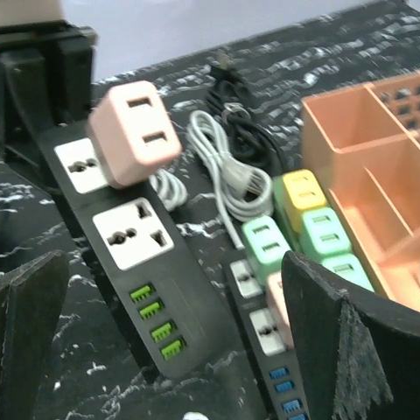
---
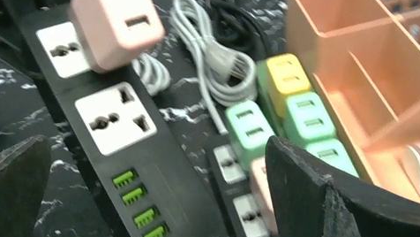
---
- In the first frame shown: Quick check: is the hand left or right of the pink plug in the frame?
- right
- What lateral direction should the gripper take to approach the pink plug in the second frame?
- left
